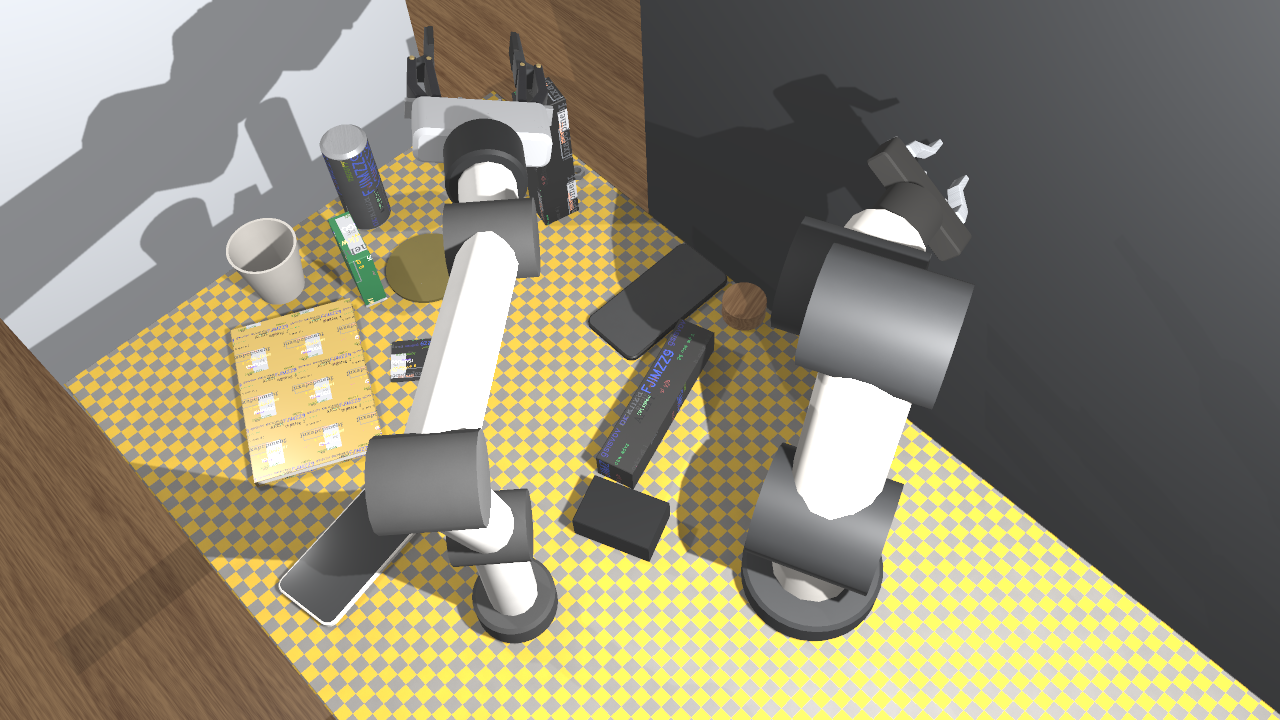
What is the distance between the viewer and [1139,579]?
5.291ft

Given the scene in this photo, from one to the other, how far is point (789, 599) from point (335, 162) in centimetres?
68.5

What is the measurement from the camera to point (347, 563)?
1166mm

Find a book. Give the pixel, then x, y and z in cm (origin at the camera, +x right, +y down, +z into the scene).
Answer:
(304,392), at (-36.7, 3.6, 126.9)

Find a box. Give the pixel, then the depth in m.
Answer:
(621, 518), 1.155 m

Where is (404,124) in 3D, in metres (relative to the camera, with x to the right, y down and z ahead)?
(-0.351, -0.351, 1.729)

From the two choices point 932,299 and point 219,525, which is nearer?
point 932,299

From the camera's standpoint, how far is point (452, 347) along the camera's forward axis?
770 millimetres

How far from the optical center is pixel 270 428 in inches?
49.09

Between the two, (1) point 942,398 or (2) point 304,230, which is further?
(1) point 942,398

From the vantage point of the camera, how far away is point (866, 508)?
3.226 feet

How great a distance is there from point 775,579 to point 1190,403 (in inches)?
21.89

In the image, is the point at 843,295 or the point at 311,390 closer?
the point at 843,295

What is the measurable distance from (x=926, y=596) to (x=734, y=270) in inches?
35.28

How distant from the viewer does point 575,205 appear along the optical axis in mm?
1394

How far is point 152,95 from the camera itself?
138.2 centimetres

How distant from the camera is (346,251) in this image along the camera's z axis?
1275 millimetres

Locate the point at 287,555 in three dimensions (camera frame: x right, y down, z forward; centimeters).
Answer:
(-35.9, 19.9, 118.2)

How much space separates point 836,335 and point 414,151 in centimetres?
38.0
